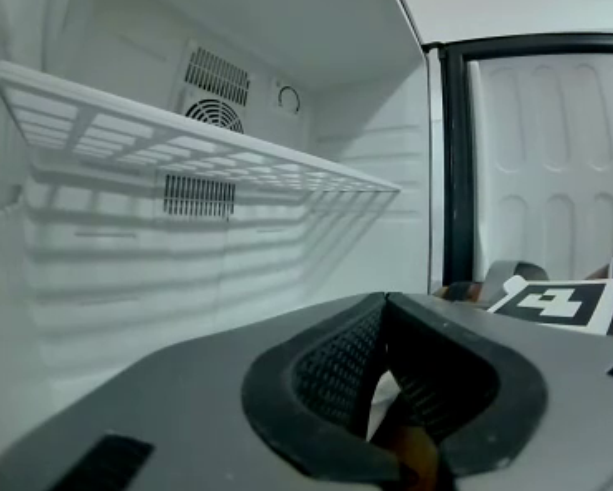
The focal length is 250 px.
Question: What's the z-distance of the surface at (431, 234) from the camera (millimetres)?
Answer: 314

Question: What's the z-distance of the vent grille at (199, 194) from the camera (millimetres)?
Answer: 296

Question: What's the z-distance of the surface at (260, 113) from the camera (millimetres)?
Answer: 331

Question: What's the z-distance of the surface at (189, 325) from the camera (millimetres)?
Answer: 308

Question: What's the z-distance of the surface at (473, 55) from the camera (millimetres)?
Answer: 251

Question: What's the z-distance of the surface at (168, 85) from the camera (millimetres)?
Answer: 234

